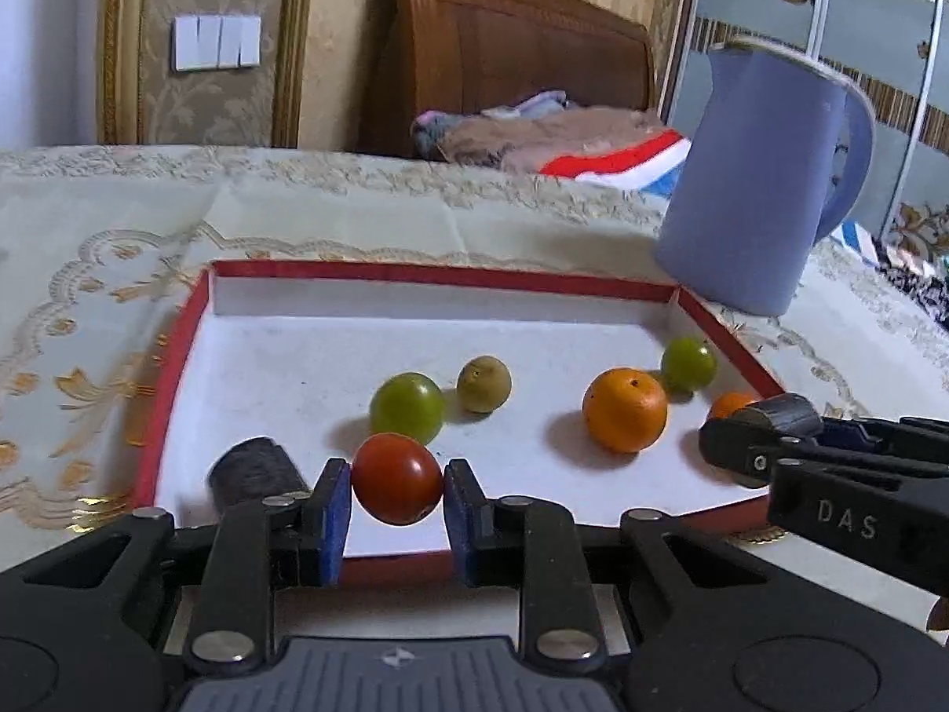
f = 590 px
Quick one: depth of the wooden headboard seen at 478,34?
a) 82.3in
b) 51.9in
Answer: b)
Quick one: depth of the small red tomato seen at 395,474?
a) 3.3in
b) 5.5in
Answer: b)
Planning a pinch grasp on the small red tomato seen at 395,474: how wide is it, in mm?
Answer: 24mm
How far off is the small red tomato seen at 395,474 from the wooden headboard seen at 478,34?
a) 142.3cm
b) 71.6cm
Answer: a)
